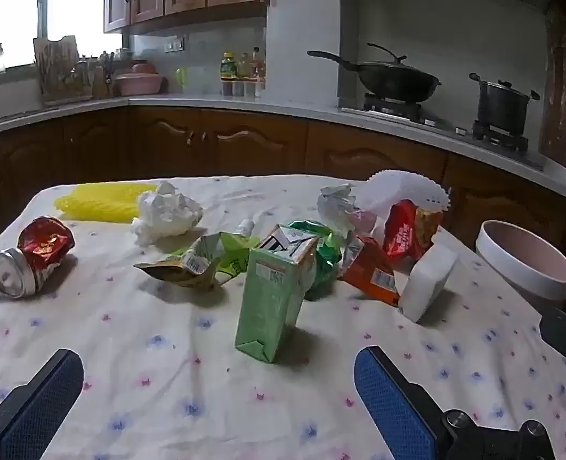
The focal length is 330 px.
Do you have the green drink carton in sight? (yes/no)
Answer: yes
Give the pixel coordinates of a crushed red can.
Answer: (33, 258)
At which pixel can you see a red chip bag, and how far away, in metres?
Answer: (409, 228), 0.345 meters
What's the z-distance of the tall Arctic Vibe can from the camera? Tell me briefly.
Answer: No tall Arctic Vibe can in view, so I can't say.
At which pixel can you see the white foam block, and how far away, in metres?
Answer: (427, 282), 0.267 meters
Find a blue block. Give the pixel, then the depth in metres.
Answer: I don't see a blue block.
